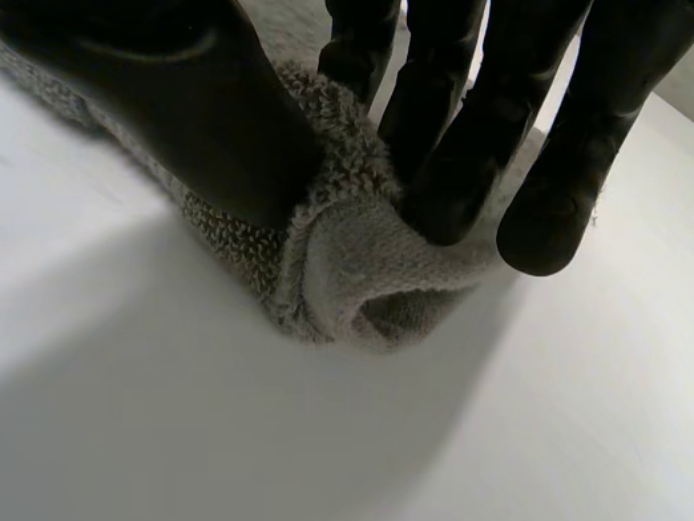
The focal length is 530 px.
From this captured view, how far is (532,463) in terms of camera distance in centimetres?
13.1

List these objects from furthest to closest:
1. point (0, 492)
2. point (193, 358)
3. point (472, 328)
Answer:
1. point (472, 328)
2. point (193, 358)
3. point (0, 492)

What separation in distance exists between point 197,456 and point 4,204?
0.231 feet

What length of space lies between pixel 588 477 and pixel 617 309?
0.085 meters

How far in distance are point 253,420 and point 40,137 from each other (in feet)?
0.284

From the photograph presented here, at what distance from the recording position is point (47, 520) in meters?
0.088

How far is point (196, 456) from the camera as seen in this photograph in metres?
0.102

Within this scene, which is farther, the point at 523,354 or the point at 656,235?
the point at 656,235

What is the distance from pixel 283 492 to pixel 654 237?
23.9 centimetres

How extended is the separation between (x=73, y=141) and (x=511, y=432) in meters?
0.134

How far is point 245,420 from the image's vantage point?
110 mm

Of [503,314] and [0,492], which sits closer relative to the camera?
[0,492]

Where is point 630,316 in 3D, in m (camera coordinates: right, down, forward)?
(0.111, 0.022, 0.199)

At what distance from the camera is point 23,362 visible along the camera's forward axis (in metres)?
0.101

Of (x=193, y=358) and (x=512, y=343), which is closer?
(x=193, y=358)

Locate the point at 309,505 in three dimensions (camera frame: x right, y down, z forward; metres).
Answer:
(-0.008, 0.049, 0.104)

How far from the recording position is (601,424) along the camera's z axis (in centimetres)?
15.0

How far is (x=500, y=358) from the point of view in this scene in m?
0.152

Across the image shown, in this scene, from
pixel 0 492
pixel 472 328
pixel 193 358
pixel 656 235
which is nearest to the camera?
pixel 0 492

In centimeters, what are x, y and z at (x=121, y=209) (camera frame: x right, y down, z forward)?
(-5.4, -1.2, 12.8)

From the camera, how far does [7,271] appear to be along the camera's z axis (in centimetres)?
11.0

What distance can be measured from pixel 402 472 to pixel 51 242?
0.092m

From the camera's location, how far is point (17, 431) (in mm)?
94
